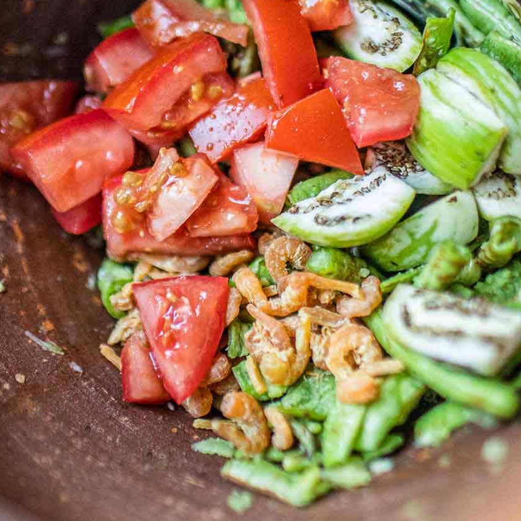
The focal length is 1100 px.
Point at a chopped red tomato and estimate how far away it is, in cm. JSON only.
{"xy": [145, 241], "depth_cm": 31.2}
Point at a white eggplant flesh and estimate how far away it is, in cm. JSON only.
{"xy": [455, 328], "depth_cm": 25.8}
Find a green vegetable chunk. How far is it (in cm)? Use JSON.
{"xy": [450, 376], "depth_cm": 25.5}
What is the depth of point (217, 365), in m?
0.30
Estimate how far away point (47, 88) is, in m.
0.34
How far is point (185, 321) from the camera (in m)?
0.30
